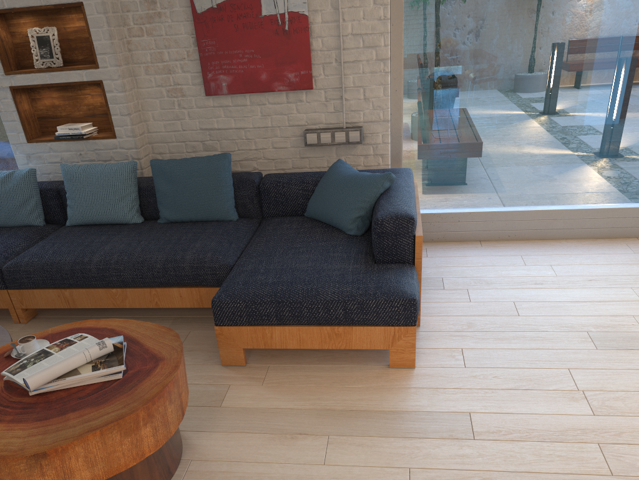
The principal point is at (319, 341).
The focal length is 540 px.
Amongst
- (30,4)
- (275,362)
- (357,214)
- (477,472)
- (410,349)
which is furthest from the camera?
(30,4)

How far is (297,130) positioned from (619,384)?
2612 mm

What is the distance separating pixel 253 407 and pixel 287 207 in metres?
1.62

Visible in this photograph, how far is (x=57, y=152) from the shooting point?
3912mm

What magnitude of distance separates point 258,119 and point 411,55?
1101mm

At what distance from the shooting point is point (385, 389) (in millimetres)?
2567

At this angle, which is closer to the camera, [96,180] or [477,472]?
[477,472]

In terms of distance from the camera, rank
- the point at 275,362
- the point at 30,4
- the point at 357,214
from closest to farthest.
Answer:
the point at 275,362, the point at 357,214, the point at 30,4

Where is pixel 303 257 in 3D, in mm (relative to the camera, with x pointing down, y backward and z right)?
(-449, -2921, -85)

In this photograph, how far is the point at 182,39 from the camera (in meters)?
3.59

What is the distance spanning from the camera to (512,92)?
360cm

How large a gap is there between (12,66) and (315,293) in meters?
2.88

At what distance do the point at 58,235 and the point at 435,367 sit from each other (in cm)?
255

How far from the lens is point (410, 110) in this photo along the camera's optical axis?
12.2 feet

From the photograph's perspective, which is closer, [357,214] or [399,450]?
[399,450]

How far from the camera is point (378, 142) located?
3770mm

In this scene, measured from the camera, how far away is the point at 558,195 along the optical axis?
390 cm

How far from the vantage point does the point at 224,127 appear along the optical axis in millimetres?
3849

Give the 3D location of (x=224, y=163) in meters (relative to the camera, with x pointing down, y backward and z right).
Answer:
(-1.12, -3.44, -0.60)

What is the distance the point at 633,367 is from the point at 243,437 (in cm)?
185

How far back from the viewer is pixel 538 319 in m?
3.02

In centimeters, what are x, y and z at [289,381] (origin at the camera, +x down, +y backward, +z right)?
(20, -268, -15)

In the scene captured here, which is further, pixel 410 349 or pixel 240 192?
pixel 240 192
